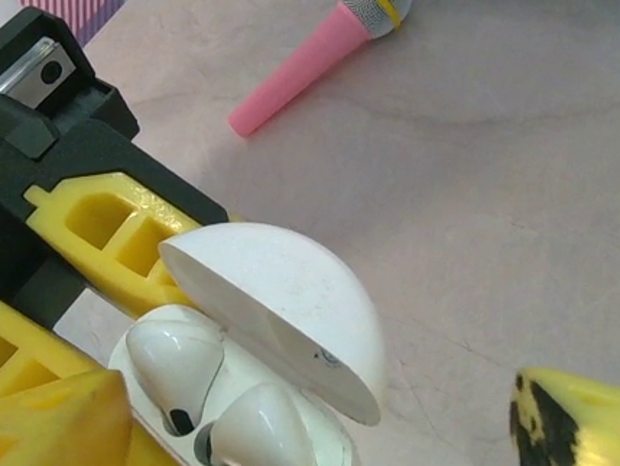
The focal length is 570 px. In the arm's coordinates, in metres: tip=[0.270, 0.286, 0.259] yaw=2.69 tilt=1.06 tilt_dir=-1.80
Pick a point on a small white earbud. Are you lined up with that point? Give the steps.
Small white earbud: at (260, 439)
Going straight down, the gripper lands at: (318, 398)
Error right in the picture ≈ -0.004 m
Error up in the picture ≈ -0.008 m
Picture right, in the arm's axes = (cos(yaw), sin(yaw)) = (cos(2.69), sin(2.69)) = (-0.900, 0.436)
Picture up, in the arm's axes = (-sin(yaw), cos(yaw)) = (-0.436, -0.900)
Move = error right × picture right + error up × picture up = -0.004 × (-0.900, 0.436) + (-0.008) × (-0.436, -0.900) = (0.007, 0.005) m
New position = tip + move = (0.270, 0.286) + (0.007, 0.005) = (0.277, 0.291) m
Length of the move = √(0.007² + 0.005²) = 0.009 m
Lined up (within 0.02 m)? 0.009 < 0.02, so yes
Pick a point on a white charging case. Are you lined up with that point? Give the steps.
White charging case: at (295, 316)
Going straight down, the gripper lands at: (318, 398)
Error right in the picture ≈ 0.004 m
Error up in the picture ≈ 0.008 m
Picture right, in the arm's axes = (cos(yaw), sin(yaw)) = (cos(2.69), sin(2.69)) = (-0.900, 0.436)
Picture up, in the arm's axes = (-sin(yaw), cos(yaw)) = (-0.436, -0.900)
Move = error right × picture right + error up × picture up = 0.004 × (-0.900, 0.436) + 0.008 × (-0.436, -0.900) = (-0.007, -0.005) m
New position = tip + move = (0.270, 0.286) + (-0.007, -0.005) = (0.263, 0.281) m
Length of the move = √((-0.007)² + (-0.005)²) = 0.009 m
Lined up (within 0.02 m)? 0.009 < 0.02, so yes
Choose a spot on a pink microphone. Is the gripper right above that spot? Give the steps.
Pink microphone: at (372, 7)
Going straight down, the gripper lands at: (318, 398)
Error right in the picture ≈ -0.029 m (measured parallel to the ground, though from here the point appears right of the landing spot)
Error up in the picture ≈ 0.319 m
Picture right, in the arm's axes = (cos(yaw), sin(yaw)) = (cos(2.69), sin(2.69)) = (-0.900, 0.436)
Picture up, in the arm's axes = (-sin(yaw), cos(yaw)) = (-0.436, -0.900)
Move = error right × picture right + error up × picture up = -0.029 × (-0.900, 0.436) + 0.319 × (-0.436, -0.900) = (-0.113, -0.300) m
New position = tip + move = (0.270, 0.286) + (-0.113, -0.300) = (0.157, -0.014) m
Length of the move = √((-0.113)² + (-0.300)²) = 0.321 m
Lined up (within 0.02 m)? 0.321 ≥ 0.02, so no
